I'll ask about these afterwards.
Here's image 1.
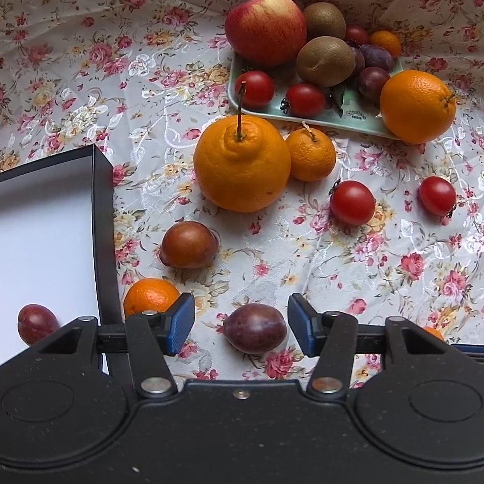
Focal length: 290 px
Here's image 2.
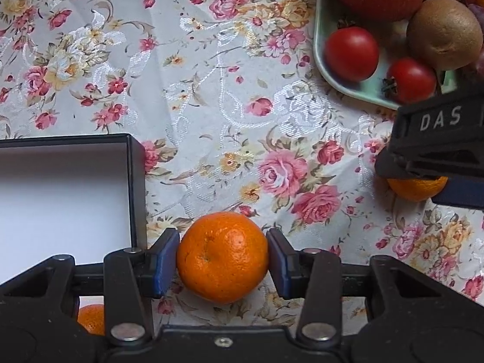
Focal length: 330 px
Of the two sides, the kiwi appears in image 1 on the right.
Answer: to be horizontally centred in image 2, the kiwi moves left.
